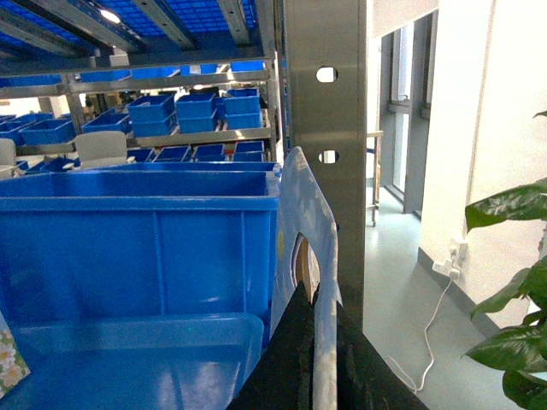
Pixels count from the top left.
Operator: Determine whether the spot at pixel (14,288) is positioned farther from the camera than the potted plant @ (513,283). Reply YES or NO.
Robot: NO
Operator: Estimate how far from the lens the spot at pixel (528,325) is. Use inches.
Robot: It's 36.4 inches away.
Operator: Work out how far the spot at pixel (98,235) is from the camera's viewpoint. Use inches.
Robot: Roughly 15.6 inches.
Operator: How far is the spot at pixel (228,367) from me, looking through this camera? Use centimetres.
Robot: The spot at pixel (228,367) sits about 36.6 centimetres away.
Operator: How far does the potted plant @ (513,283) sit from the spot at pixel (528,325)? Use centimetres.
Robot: Roughly 11.3 centimetres.
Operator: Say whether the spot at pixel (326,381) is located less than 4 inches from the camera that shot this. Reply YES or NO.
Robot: YES
